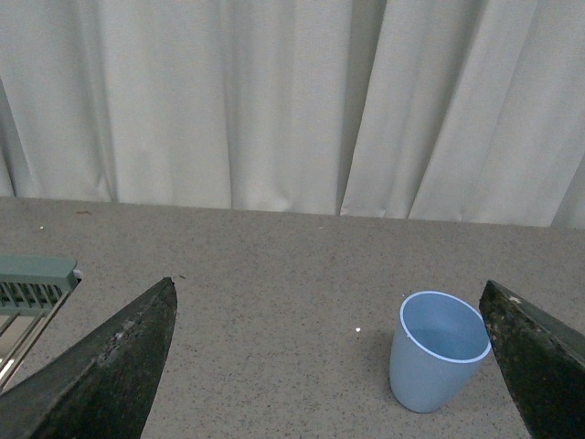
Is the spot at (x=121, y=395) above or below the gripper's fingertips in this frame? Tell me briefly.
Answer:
In the frame, the spot at (x=121, y=395) is below the gripper's fingertips.
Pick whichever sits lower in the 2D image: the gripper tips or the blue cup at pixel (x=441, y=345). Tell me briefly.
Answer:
In the 2D image, the blue cup at pixel (x=441, y=345) appears lower than the gripper tips.
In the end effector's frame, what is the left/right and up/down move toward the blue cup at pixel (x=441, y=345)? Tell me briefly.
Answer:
It's 14.6 centimeters to the right and 22.9 centimeters down.
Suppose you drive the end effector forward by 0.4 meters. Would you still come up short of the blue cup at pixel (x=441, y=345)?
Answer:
no
